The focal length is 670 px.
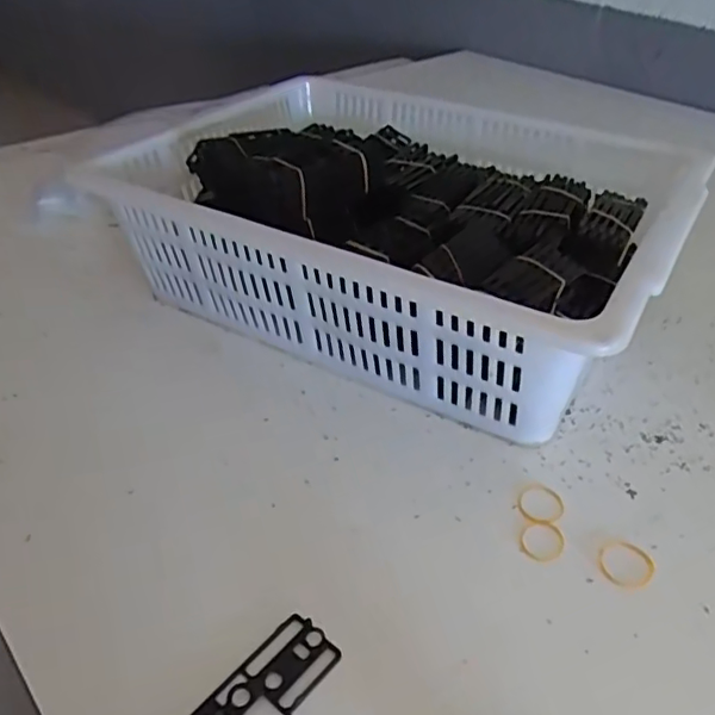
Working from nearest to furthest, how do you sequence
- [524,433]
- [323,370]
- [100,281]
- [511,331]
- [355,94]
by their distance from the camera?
[511,331], [524,433], [323,370], [100,281], [355,94]

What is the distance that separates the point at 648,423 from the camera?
521mm

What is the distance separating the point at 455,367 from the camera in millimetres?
485

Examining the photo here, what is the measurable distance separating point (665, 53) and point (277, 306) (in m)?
1.046

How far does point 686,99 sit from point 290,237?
1046 mm

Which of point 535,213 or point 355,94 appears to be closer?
point 535,213

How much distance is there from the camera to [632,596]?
0.402 m

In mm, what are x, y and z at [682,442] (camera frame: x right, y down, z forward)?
(251, 65, 505)

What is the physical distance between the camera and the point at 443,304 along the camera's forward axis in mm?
427

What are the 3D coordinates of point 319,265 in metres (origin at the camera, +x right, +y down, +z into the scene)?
(-0.026, -0.065, 0.464)

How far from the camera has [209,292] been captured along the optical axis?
2.008ft

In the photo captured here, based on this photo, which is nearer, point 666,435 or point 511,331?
point 511,331

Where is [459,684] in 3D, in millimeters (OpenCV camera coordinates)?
(56, 176, 369)

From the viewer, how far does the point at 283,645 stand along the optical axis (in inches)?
15.21

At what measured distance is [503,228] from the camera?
581 mm

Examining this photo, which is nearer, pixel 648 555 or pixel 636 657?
pixel 636 657

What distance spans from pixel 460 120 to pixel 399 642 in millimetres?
577

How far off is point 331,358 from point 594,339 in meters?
0.239

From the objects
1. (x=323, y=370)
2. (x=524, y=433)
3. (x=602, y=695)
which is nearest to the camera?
(x=602, y=695)

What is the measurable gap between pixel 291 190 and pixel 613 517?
1.238 ft

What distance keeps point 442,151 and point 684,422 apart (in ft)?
1.305

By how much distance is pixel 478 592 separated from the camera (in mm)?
413

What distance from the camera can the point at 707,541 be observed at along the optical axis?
43.6cm
